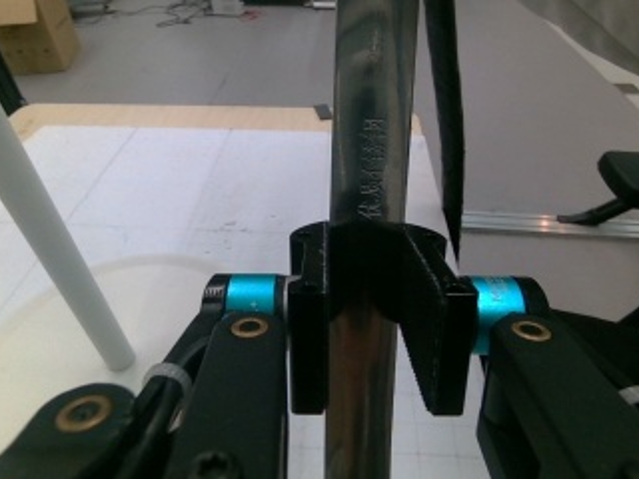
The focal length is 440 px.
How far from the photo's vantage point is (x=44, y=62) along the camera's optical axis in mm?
2357

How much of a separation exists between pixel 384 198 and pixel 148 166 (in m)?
0.46

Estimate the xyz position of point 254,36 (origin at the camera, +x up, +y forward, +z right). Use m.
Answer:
(1.267, 2.701, -0.406)

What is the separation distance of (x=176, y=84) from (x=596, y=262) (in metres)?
1.98

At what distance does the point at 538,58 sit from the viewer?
2428mm

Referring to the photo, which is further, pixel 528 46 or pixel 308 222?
pixel 528 46

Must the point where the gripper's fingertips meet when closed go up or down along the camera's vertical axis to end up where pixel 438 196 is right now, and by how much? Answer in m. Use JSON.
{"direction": "up", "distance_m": 0.053}

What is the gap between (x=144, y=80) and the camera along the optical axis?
223.1cm

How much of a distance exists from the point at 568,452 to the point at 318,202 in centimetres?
40.7

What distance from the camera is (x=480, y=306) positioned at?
78 millimetres

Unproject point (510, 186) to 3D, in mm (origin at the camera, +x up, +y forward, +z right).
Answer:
(187, 1523, 673)

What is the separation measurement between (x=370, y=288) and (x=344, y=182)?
26 millimetres

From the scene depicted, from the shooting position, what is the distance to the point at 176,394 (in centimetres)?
6.3

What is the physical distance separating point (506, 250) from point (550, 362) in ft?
4.43

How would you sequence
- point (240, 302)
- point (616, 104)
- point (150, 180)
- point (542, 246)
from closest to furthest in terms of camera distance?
point (240, 302) < point (150, 180) < point (542, 246) < point (616, 104)

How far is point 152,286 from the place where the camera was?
0.35m

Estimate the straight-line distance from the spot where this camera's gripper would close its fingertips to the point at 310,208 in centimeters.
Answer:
33.1

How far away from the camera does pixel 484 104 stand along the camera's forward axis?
2.01 meters

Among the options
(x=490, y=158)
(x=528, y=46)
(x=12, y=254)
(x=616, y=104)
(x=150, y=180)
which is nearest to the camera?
(x=12, y=254)

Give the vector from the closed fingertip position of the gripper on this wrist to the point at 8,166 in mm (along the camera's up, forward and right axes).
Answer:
(40, 77, -147)

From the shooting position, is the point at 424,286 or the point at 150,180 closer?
the point at 424,286

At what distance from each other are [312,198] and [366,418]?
0.36m

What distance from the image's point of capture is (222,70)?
230.8 centimetres

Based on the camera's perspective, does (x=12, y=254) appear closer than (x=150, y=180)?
Yes

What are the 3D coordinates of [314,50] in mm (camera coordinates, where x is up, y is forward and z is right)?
(1102, 2523, -30)

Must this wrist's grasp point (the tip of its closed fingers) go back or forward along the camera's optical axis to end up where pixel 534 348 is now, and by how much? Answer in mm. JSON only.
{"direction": "back", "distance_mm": 48}

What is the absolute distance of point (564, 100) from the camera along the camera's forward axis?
80.44 inches
